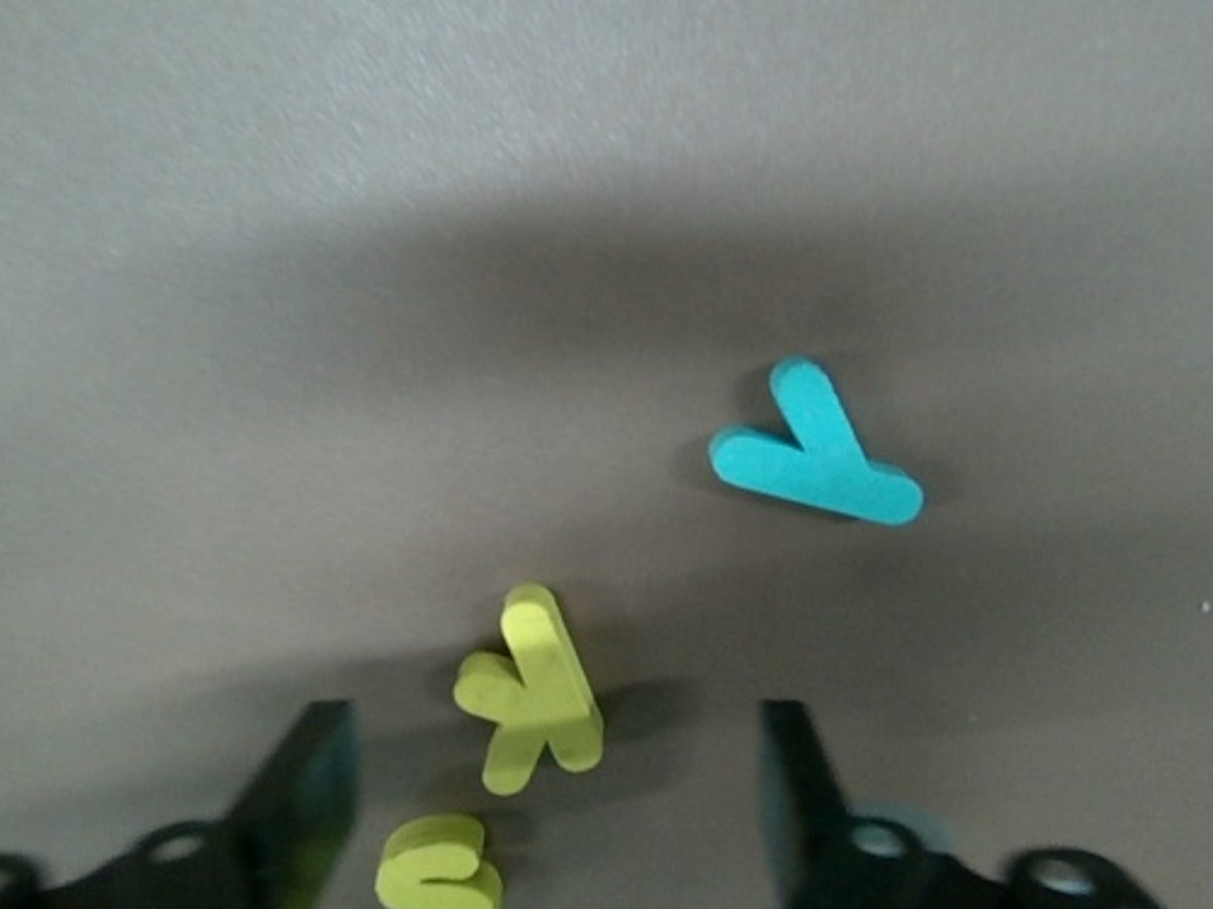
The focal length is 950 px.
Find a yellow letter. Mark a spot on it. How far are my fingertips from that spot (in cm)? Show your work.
Where the fingertips would meet: pixel (556, 741), depth ≈ 16.4 cm
Yellow letter: pixel (438, 878), depth ≈ 17.0 cm
Ahead = object depth - fingertip depth = 17.0 - 16.4 = 0.6 cm
Right of the fingertips ≈ -2.2 cm
Down from the fingertips ≈ 2.7 cm
Total distance = sqrt(ahead^2 + right^2 + down^2) = sqrt(0.6^2 + (-2.2)^2 + 2.7^2) = 3.5 cm
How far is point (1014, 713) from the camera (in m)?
0.171
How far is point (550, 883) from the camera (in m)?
0.177
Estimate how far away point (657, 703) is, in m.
0.169
